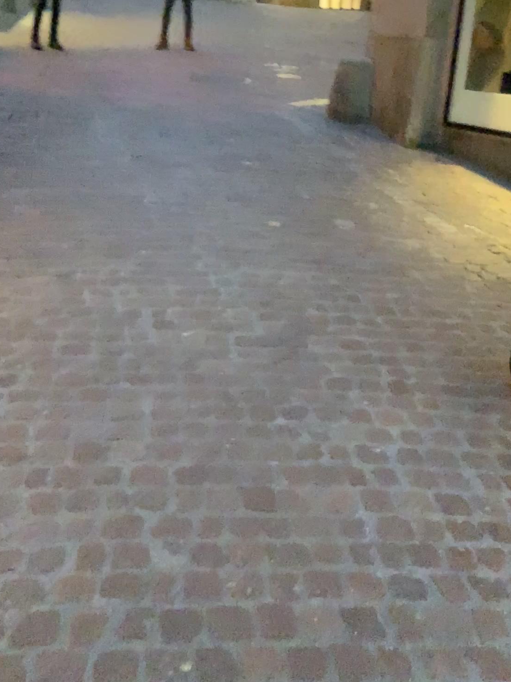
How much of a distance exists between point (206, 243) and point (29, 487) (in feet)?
6.54

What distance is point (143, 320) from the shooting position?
290 centimetres

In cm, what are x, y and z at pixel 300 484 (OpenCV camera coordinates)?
(12, 39, 205)

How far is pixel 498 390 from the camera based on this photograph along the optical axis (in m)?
2.72

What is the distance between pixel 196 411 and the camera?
2.35m

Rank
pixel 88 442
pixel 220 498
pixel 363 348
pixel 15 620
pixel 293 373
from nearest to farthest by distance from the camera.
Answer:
pixel 15 620, pixel 220 498, pixel 88 442, pixel 293 373, pixel 363 348

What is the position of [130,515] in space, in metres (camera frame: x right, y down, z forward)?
(-0.32, 0.44, 1.87)

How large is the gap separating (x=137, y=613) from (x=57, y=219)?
273 cm

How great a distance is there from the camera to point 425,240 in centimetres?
416

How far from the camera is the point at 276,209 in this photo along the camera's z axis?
4328 mm

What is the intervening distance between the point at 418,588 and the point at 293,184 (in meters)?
3.46

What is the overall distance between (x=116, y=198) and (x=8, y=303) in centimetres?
144

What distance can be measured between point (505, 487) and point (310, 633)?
2.84 ft

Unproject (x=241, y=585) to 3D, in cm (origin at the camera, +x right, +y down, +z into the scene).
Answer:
(-3, 55, 169)

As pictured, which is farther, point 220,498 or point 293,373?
point 293,373

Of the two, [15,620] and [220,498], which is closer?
[15,620]

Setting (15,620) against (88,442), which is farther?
(88,442)

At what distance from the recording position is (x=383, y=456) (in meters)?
2.23

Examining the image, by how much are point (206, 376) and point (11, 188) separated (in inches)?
95.8

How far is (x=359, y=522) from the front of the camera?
193 cm

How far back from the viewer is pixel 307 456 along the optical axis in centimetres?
218

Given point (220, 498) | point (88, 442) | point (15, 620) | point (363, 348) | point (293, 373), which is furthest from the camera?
point (363, 348)

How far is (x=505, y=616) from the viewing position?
67.0 inches
